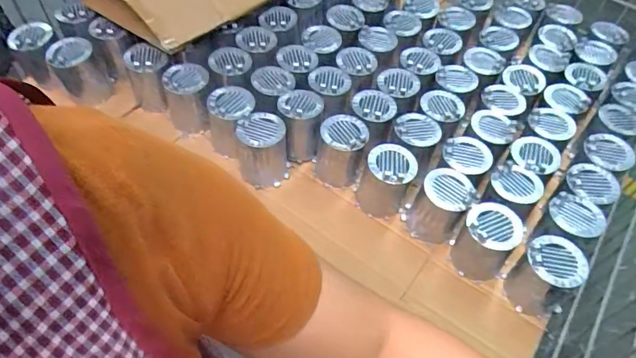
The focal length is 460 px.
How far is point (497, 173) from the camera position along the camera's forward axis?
796 mm

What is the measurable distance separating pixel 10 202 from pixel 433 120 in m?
0.78

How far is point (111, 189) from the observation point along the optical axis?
0.22m

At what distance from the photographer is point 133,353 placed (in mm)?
221

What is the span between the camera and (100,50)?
0.93 metres

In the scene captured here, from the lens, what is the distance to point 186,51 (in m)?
0.93

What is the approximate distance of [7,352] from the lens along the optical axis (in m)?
0.19

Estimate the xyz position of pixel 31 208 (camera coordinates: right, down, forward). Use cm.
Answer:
(-11.9, 1.2, 18.9)

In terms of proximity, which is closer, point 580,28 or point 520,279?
point 520,279

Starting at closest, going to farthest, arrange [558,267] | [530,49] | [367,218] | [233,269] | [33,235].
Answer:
[33,235]
[233,269]
[558,267]
[367,218]
[530,49]

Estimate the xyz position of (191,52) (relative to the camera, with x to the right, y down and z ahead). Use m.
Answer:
(-0.258, -0.258, 0.930)

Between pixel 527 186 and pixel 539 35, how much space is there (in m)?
0.46

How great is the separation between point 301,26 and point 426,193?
0.50m

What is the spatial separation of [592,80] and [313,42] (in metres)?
0.60

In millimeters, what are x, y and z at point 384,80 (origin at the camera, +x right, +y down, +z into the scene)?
(139, -204, 947)

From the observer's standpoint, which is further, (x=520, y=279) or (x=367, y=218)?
(x=367, y=218)

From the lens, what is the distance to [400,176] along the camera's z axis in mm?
772

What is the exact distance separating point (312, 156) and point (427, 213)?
265 mm

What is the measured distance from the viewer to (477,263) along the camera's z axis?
0.79 metres

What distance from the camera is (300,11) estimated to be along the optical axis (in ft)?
3.46

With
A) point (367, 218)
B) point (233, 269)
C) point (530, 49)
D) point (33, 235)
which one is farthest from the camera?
point (530, 49)

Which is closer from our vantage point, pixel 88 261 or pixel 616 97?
pixel 88 261

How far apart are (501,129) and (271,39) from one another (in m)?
0.51
